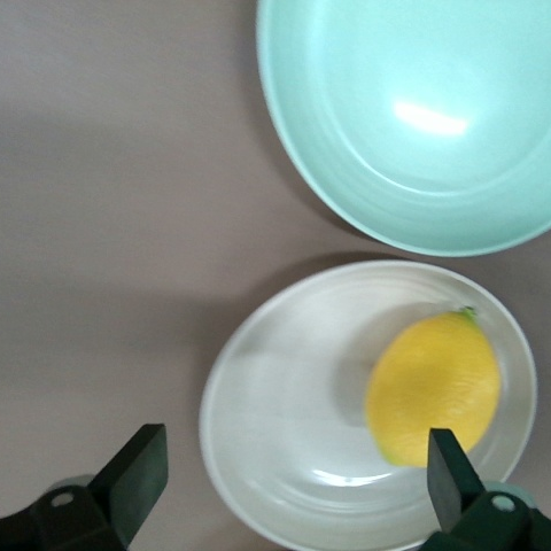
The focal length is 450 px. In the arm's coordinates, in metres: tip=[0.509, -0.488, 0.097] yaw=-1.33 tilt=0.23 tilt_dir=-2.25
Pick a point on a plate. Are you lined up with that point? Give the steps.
Plate: pixel (454, 125)
Spot straight below the gripper: (284, 344)
Offset right in the image ≈ 0.095 m
Offset up in the image ≈ 0.119 m
Image right, in the arm's axes = (cos(yaw), sin(yaw)) = (cos(-1.33), sin(-1.33)) = (0.238, -0.971)
Image up, in the arm's axes = (-sin(yaw), cos(yaw)) = (0.971, 0.238)
Move = offset right · image right + offset up · image up = 0.095 · (0.238, -0.971) + 0.119 · (0.971, 0.238) = (0.138, -0.064) m
Goal = tip + move = (0.509, -0.488) + (0.138, -0.064) = (0.647, -0.552) m
Length of the move = √(0.138² + (-0.064)²) = 0.152 m
Lined up (within 0.02 m)? 0.152 ≥ 0.02, so no
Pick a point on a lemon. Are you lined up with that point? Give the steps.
Lemon: pixel (435, 378)
Spot straight below the gripper: (284, 344)
Offset right in the image ≈ 0.071 m
Offset up in the image ≈ -0.002 m
Image right, in the arm's axes = (cos(yaw), sin(yaw)) = (cos(-1.33), sin(-1.33)) = (0.238, -0.971)
Image up, in the arm's axes = (-sin(yaw), cos(yaw)) = (0.971, 0.238)
Move = offset right · image right + offset up · image up = 0.071 · (0.238, -0.971) + (-0.002) · (0.971, 0.238) = (0.015, -0.069) m
Goal = tip + move = (0.509, -0.488) + (0.015, -0.069) = (0.524, -0.557) m
Length of the move = √(0.015² + (-0.069)²) = 0.071 m
Lined up (within 0.02 m)? 0.071 ≥ 0.02, so no
